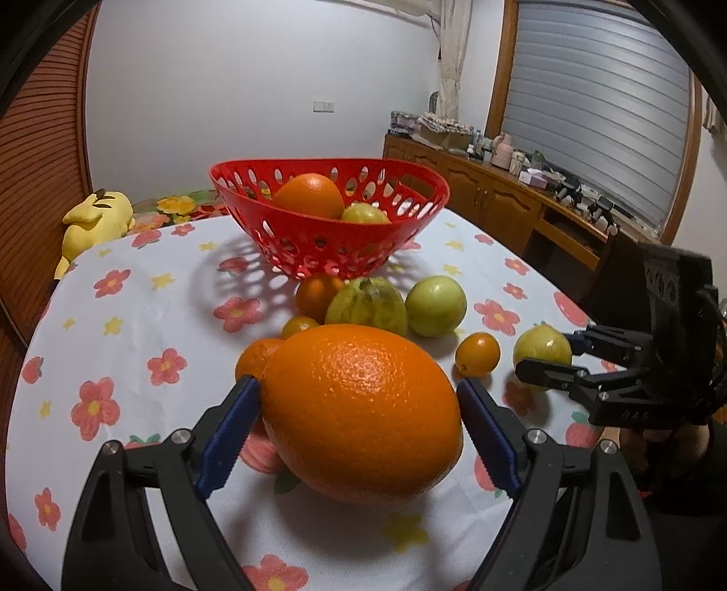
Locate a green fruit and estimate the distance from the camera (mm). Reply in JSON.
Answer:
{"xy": [364, 214], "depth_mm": 286}

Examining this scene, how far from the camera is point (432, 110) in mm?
1931

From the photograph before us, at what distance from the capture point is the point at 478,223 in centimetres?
150.6

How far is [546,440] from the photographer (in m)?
0.064

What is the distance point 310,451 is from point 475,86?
7.944 feet

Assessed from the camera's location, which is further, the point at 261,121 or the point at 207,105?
the point at 261,121

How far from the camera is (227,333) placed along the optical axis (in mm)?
204

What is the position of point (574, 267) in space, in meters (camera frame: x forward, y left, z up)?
(1.279, -1.250, 0.202)

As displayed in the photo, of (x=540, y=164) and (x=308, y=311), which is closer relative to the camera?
(x=308, y=311)

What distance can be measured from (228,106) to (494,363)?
83.40 inches

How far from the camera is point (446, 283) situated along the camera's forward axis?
0.215 meters

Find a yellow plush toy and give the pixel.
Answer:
[96,223]

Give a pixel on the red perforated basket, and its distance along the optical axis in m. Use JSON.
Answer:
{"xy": [318, 246], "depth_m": 0.204}

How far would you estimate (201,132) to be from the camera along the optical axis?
1.438m

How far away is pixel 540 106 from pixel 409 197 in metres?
1.864

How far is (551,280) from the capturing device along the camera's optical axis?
57.35 inches

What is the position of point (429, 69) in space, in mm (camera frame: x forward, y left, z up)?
(1764, -603, 2047)

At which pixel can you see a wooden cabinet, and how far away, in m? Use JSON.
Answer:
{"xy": [500, 200], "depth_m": 1.322}

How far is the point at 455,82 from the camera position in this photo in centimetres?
158.2

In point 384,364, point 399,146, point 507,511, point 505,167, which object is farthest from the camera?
point 399,146

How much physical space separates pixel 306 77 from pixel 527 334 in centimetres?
217.8
